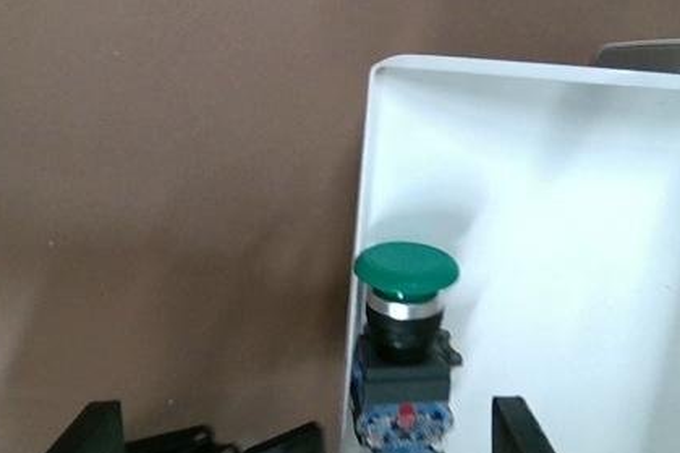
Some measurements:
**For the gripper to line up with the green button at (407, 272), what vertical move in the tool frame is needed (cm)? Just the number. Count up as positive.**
2.2

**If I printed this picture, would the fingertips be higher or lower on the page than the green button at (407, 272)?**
lower

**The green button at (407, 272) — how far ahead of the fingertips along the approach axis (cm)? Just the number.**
5.7

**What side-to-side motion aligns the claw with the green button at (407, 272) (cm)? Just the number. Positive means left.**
-3.2

